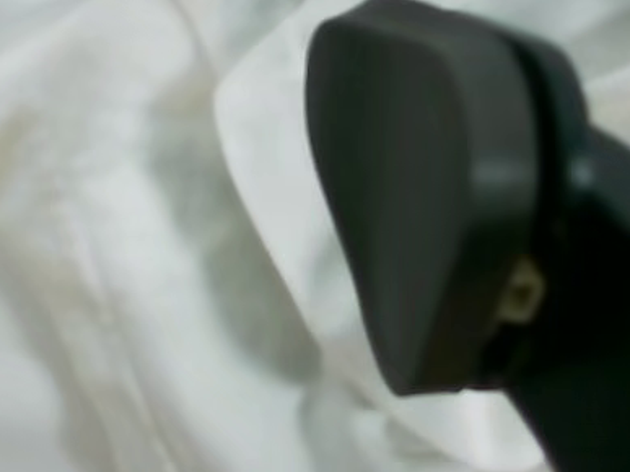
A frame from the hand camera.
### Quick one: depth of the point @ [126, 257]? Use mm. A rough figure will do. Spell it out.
one hundred eighty-six millimetres

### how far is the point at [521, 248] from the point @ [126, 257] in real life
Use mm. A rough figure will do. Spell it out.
one hundred twenty millimetres

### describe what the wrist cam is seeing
A dark gripper finger comes in from the right over pale, whitish fabric. The fabric has soft folds and shadows and fills the rest of the view. The whole image is fairly blurry.

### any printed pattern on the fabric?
No print that I can see, it looks plain with just folds, seam-like lines and shadows.

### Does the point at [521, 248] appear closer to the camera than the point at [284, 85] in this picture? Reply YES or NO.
YES

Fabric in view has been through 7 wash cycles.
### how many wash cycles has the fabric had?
It has had 7 wash cycles.

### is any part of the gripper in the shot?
Yes, a gripper finger is visible on the right side.

